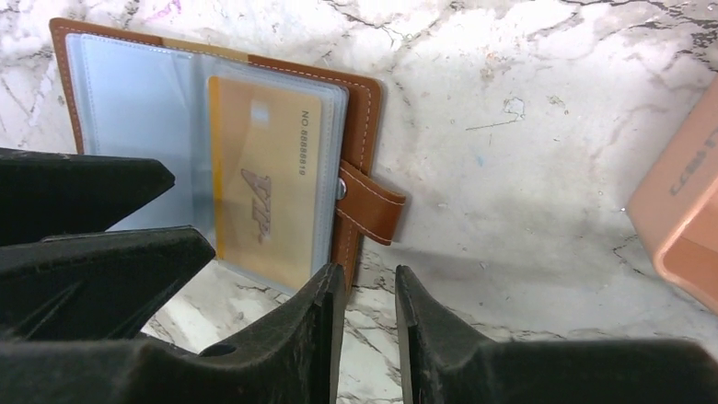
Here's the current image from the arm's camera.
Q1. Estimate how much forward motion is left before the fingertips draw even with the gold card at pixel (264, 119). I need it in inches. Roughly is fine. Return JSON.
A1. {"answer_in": 2}

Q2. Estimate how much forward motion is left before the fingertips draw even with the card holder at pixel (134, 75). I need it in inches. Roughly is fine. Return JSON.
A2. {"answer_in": 3}

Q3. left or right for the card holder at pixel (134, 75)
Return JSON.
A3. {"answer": "left"}

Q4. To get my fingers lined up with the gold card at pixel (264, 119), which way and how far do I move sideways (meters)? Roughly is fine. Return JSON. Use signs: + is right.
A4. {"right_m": -0.04}

